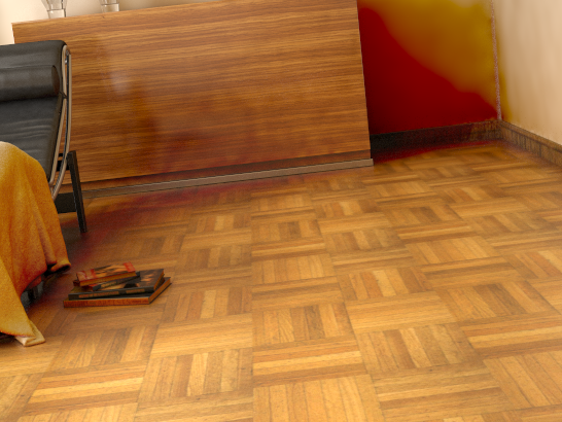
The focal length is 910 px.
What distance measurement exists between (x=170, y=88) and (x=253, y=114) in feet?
1.41

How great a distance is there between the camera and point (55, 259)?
299 cm

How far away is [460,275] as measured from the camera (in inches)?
106

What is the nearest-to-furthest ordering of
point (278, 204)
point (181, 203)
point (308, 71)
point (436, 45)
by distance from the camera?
point (278, 204), point (181, 203), point (308, 71), point (436, 45)

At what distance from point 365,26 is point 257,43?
0.74 m

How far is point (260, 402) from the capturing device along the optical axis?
198cm

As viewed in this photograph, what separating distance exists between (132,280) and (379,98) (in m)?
2.45

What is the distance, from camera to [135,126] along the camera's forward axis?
14.7 feet

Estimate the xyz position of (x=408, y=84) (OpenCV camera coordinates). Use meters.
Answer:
(0.70, -0.69, 4.93)

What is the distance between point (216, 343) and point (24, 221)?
0.85m

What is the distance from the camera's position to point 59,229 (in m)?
3.20

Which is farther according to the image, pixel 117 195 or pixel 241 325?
pixel 117 195

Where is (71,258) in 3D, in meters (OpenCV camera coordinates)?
(-0.78, 0.18, 3.40)

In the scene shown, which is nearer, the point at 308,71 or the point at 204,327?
the point at 204,327

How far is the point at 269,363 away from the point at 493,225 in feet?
4.27

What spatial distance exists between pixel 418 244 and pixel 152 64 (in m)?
1.93

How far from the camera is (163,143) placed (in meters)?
4.52

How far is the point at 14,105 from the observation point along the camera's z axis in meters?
3.75

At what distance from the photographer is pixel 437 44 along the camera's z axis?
4895 mm

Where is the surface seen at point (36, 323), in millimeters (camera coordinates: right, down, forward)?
(-713, 327, 2693)

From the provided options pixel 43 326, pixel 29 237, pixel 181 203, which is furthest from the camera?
pixel 181 203

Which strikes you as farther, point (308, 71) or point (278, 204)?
point (308, 71)

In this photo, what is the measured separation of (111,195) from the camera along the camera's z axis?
4574 millimetres
